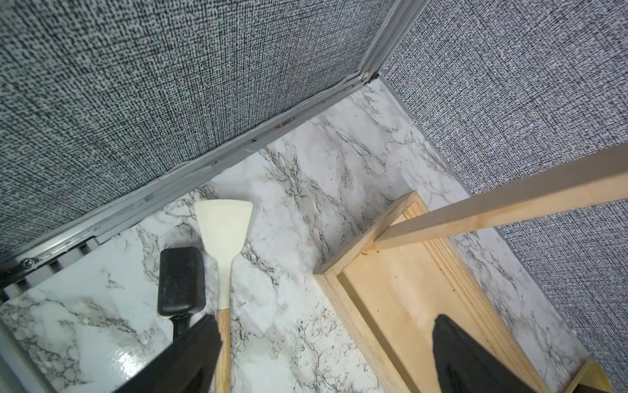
1. How far does the TCP still need to travel forward to reach the level of the black brush located at column 182, row 280?
(A) 13.1 cm
(B) 52.1 cm
(C) 26.1 cm
(D) 6.6 cm
A
2. sideways move needed to align with the white spatula located at column 224, row 231?
(A) 12.9 cm to the right
(B) 12.9 cm to the left
B
3. Left of the end effector or right of it, where's the black brush located at column 182, row 280?
(A) right
(B) left
B
4. After a 30 cm push forward along its pointing axis, is the end effector still shy of the white spatula located at column 224, row 231?
(A) No
(B) Yes
A
